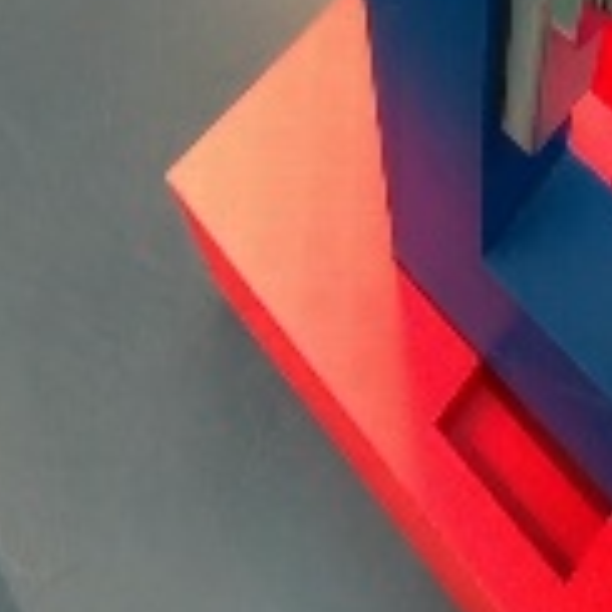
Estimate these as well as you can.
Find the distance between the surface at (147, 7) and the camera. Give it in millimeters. Roughly 329 mm.
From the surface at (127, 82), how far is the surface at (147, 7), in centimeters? About 2.9 cm apart.
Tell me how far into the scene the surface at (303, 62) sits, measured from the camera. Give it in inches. 9.2 in from the camera.
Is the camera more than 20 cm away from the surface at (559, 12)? no
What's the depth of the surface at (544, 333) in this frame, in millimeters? Maybe 161 mm.
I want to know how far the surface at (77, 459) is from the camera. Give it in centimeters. Around 26.6 cm.
